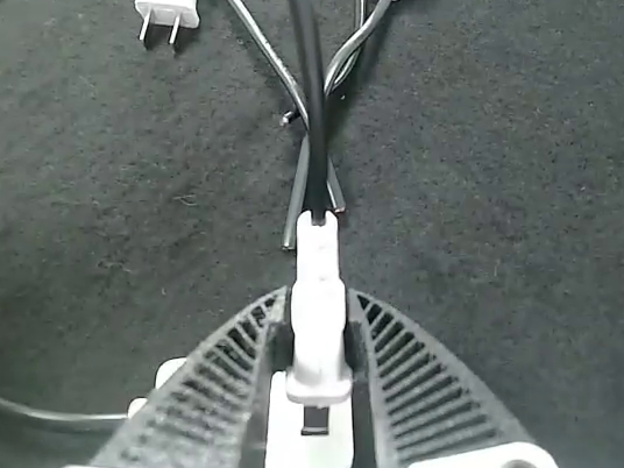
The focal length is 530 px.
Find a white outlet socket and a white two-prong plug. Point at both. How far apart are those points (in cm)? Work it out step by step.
White outlet socket: at (300, 454), depth ≈ 13.1 cm
White two-prong plug: at (317, 344), depth ≈ 12.0 cm
Offset across the image ≈ 3.0 cm
Depth offset = 13.1 - 12.0 = 1.1 cm
Distance = √(offset across the image² + depth offset²) = √(3.0² + 1.1²) = 3.2 cm
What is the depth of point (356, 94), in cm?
20.6
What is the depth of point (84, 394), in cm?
15.1
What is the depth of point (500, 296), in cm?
16.5
